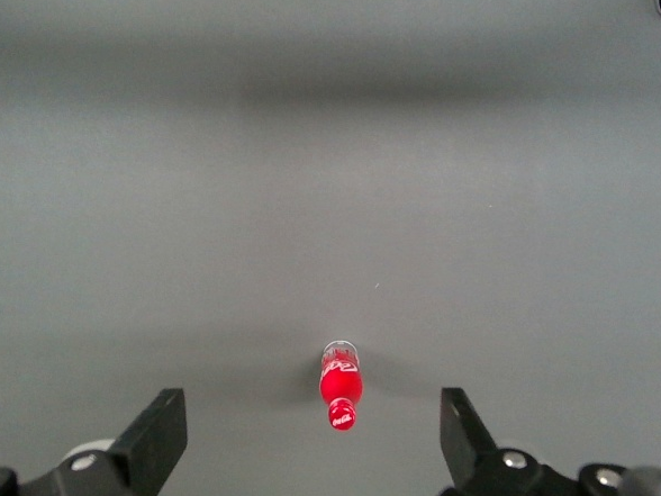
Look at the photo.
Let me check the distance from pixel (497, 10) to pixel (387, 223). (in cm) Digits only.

31.8

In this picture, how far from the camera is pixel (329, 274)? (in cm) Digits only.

63.3

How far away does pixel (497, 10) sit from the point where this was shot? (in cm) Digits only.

59.1

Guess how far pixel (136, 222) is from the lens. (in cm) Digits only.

62.8

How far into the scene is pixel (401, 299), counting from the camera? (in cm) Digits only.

63.4

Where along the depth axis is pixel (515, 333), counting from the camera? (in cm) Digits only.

63.7

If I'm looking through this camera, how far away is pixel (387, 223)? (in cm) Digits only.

62.4

